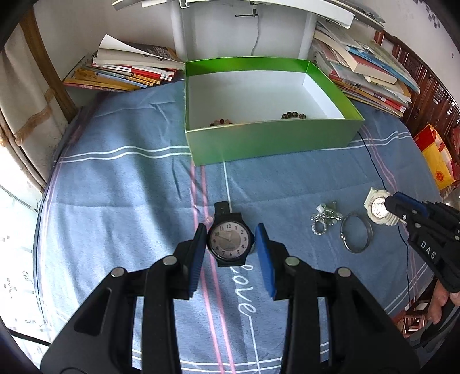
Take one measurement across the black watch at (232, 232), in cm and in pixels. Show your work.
Real size ≈ 4.2 cm
Edges: (224, 267), (237, 212)
Size in the image = √((237 − 224)² + (267 − 212)²) = 57 px
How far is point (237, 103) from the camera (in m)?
0.31
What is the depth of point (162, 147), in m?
0.26
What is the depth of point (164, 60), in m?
0.31
